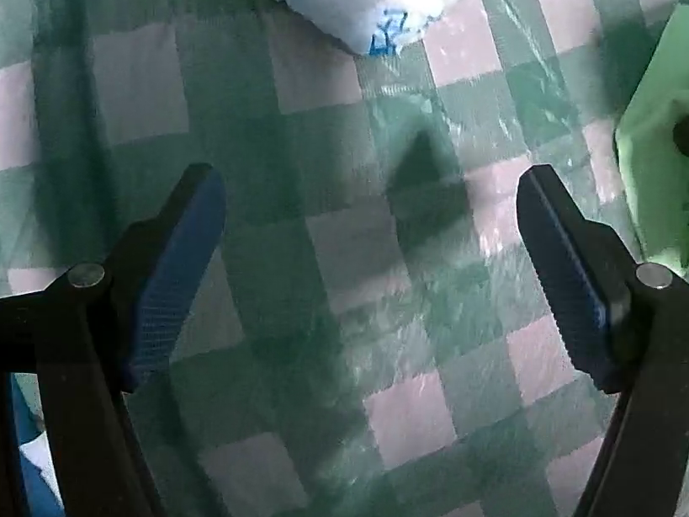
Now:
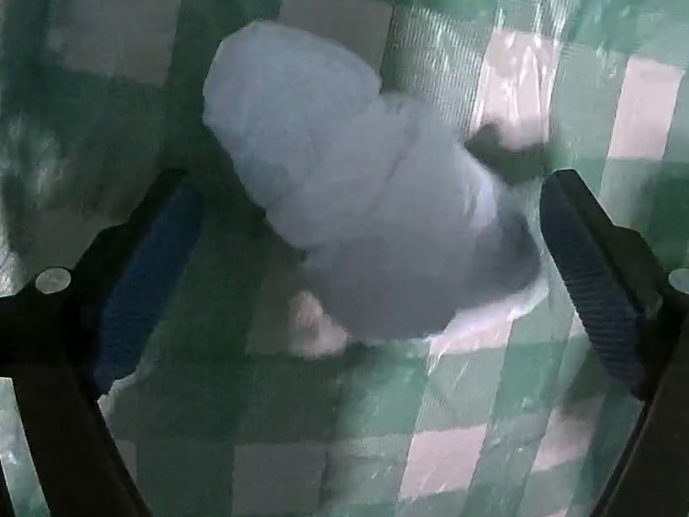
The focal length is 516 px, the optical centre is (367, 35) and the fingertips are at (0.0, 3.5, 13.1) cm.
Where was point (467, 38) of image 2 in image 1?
out of view
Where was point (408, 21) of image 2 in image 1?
out of view
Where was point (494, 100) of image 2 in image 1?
out of view
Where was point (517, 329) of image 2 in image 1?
[503, 50]
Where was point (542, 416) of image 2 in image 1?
[576, 137]
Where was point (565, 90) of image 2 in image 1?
out of view
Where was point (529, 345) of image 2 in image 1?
[523, 66]
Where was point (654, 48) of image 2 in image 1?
out of view
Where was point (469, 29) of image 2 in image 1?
out of view
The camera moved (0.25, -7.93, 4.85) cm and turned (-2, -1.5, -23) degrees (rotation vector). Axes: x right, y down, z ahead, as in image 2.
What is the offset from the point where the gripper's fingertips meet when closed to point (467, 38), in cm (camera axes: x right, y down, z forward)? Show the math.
Match in image 1: out of view, so can't triangulate
Depth by eye ≈ 14.5 cm
Right of the camera = (x - centre x) × depth / focal length = (467 - 367) × 14.5 / 516 = 2.8 cm
Down from the camera = (y - centre y) × depth / focal length = (38 - 35) × 14.5 / 516 = 0.1 cm
From the fingertips = (right, down, depth) - fingertips = (2.8, 0.1, 14.5) - (0.0, 3.5, 13.1) = (2.8, -3.4, 1.4) cm
Would closing now pinch that exact spot? no
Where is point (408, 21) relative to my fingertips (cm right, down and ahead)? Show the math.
Match in image 1: out of view, so can't triangulate
Depth by eye ≈ 14.0 cm
Right of the camera = (x - centre x) × depth / focal length = (408 - 367) × 14.0 / 516 = 1.1 cm
Down from the camera = (y - centre y) × depth / focal length = (21 - 35) × 14.0 / 516 = -0.4 cm
From the fingertips = (right, down, depth) - fingertips = (1.1, -0.4, 14.0) - (0.0, 3.5, 13.1) = (1.1, -3.9, 0.9) cm
Would closing now pinch that exact spot? no
